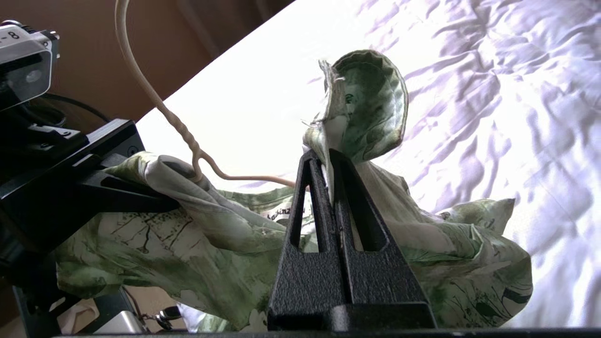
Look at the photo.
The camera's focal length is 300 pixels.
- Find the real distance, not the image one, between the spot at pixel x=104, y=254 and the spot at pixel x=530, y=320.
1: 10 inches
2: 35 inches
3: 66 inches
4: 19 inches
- 4: 19 inches
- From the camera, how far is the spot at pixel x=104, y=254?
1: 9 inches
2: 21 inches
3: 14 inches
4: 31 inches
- 1: 9 inches
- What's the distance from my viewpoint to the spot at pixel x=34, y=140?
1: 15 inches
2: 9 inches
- 2: 9 inches
